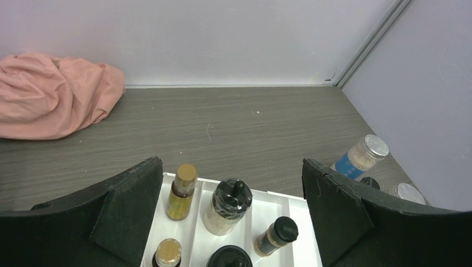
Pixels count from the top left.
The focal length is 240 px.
the black-lidded jar seen at (280, 235)–the tray seen at (274, 205) distance	0.146 m
breadth of the black-lidded jar seen at (280, 235)	0.037 m
deeper of the black-lidded jar seen at (280, 235) and the tray seen at (274, 205)	the tray
